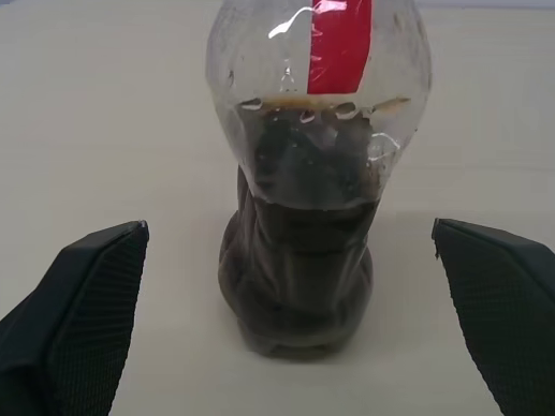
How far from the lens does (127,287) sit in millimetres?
85

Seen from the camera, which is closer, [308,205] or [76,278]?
[76,278]

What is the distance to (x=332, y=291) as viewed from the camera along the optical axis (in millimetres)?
132

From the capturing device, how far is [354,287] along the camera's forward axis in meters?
0.144

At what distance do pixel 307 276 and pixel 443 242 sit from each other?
4.0cm

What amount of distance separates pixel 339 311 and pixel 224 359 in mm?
44

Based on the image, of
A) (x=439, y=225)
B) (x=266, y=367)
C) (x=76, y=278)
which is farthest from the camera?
(x=266, y=367)

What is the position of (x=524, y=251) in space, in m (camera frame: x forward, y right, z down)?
(0.077, 0.044, 0.008)

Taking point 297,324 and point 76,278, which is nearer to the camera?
point 76,278

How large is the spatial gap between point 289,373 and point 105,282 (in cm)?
9.2

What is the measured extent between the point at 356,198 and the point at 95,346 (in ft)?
0.222

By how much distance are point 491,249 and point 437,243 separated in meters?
0.023

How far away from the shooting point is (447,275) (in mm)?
100

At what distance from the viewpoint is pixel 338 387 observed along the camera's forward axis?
0.469 feet

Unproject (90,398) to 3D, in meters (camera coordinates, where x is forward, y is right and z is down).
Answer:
(0.067, -0.030, 0.031)

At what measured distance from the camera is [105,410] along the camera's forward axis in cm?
7.2

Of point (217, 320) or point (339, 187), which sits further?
point (217, 320)

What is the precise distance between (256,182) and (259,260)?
0.032 meters

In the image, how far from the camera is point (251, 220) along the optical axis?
0.411 ft

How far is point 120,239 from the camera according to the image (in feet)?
0.282

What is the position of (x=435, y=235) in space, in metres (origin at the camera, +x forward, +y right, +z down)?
(0.106, 0.039, 0.007)

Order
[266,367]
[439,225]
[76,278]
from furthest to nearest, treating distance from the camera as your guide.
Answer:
[266,367]
[439,225]
[76,278]

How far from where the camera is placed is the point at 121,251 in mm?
84
